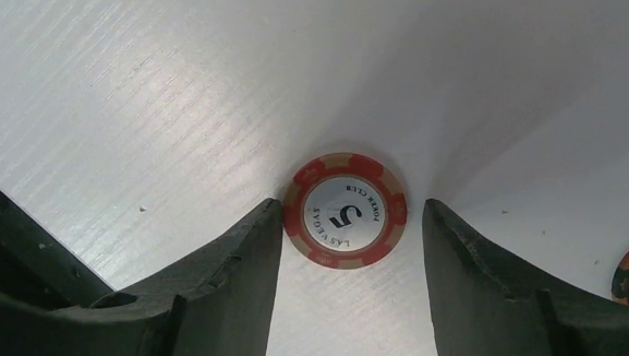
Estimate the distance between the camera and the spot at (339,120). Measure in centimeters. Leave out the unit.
14.3
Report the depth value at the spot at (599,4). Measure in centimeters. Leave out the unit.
12.2
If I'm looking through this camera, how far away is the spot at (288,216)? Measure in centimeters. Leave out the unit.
15.5
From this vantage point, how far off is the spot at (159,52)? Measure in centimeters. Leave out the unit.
14.1
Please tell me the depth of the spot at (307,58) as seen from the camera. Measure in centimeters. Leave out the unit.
13.7
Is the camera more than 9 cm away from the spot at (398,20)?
yes
